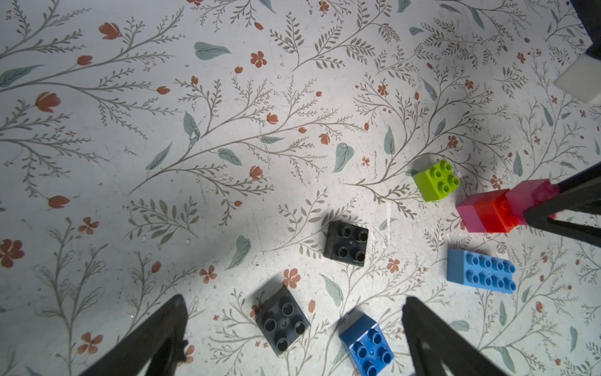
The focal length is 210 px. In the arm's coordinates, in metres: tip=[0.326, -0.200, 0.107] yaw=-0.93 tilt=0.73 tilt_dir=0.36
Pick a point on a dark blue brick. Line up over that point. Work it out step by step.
Dark blue brick: pixel (367, 345)
Going straight down, the gripper lands at: (274, 275)
Offset right in the picture ≈ 0.075 m
Offset up in the picture ≈ -0.051 m
Picture right, in the arm's axes = (cos(yaw), sin(yaw)) = (cos(-0.93), sin(-0.93)) = (0.598, -0.802)
Picture up, in the arm's axes = (-sin(yaw), cos(yaw)) = (0.802, 0.598)
Move = offset right * picture right + offset up * picture up = 0.075 * (0.598, -0.802) + (-0.051) * (0.802, 0.598) = (0.004, -0.091) m
Target = tip + move = (0.326, -0.200) + (0.004, -0.091) = (0.330, -0.291) m
Distance to move = sqrt(0.004^2 + (-0.091)^2) = 0.091 m
Lined up to begin with (within 0.02 m)? 0.091 >= 0.02, so no
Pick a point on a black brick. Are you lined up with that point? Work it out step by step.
Black brick: pixel (282, 320)
Going straight down, the gripper lands at: (274, 275)
Offset right in the picture ≈ 0.003 m
Offset up in the picture ≈ -0.027 m
Picture right, in the arm's axes = (cos(yaw), sin(yaw)) = (cos(-0.93), sin(-0.93)) = (0.598, -0.802)
Picture up, in the arm's axes = (-sin(yaw), cos(yaw)) = (0.802, 0.598)
Move = offset right * picture right + offset up * picture up = 0.003 * (0.598, -0.802) + (-0.027) * (0.802, 0.598) = (-0.020, -0.019) m
Target = tip + move = (0.326, -0.200) + (-0.020, -0.019) = (0.306, -0.219) m
Distance to move = sqrt((-0.020)^2 + (-0.019)^2) = 0.028 m
Lined up (within 0.02 m)? 0.028 >= 0.02, so no
